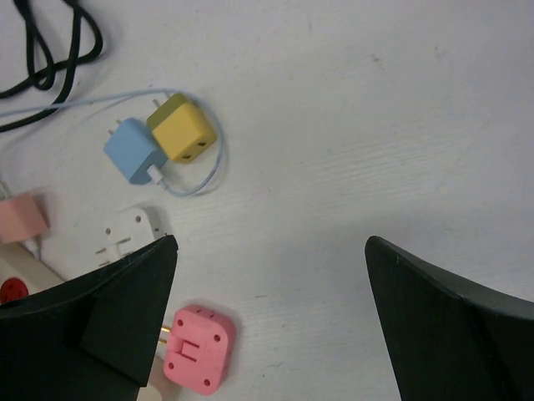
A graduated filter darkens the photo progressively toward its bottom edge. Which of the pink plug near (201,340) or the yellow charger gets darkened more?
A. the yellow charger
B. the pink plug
B.

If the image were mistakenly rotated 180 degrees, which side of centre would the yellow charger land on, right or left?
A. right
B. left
A.

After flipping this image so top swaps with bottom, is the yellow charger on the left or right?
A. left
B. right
A.

